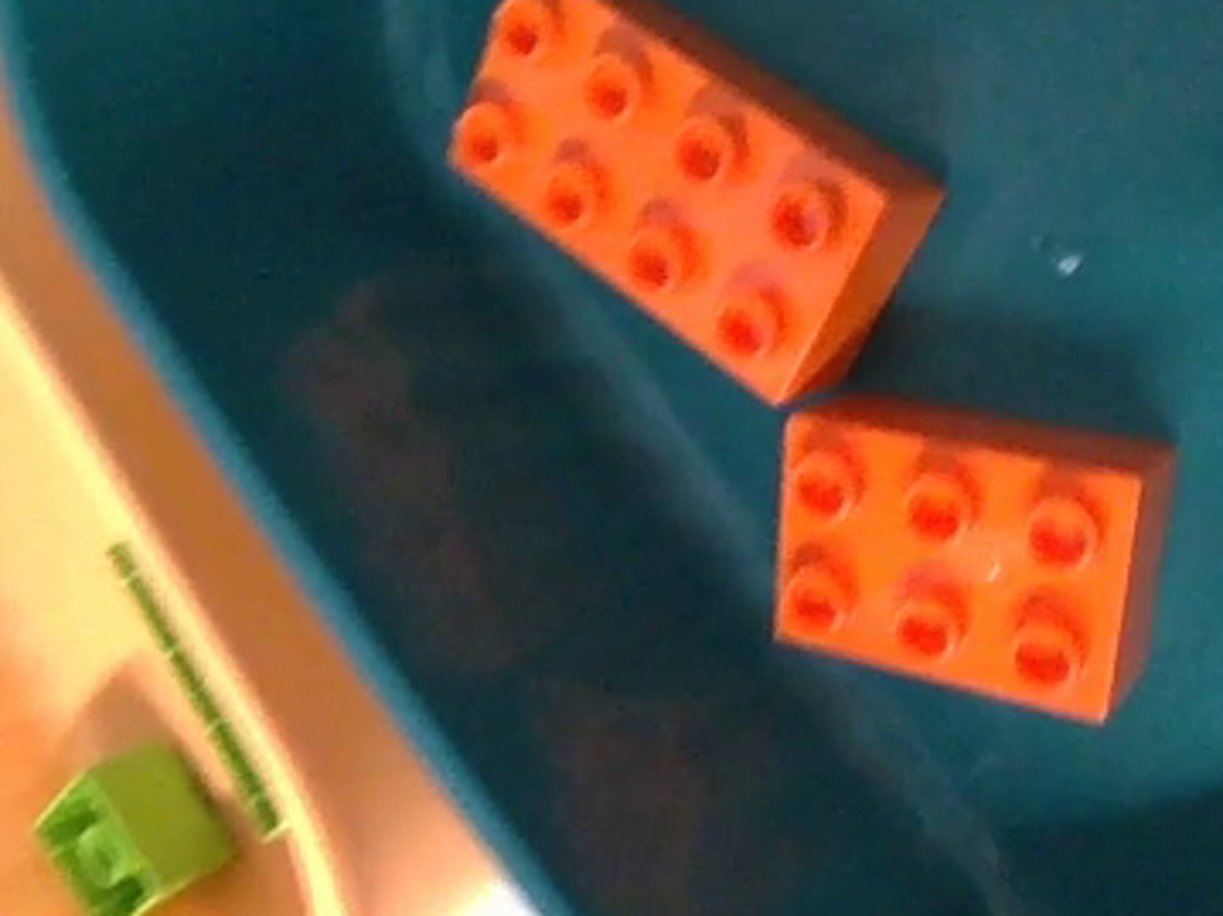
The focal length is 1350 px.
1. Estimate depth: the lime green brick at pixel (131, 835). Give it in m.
0.280 metres
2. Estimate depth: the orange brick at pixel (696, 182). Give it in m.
0.172 metres
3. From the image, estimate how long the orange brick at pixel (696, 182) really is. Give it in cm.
6.4 centimetres
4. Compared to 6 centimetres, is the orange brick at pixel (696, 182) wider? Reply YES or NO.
NO
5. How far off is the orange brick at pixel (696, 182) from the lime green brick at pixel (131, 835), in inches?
7.7 inches
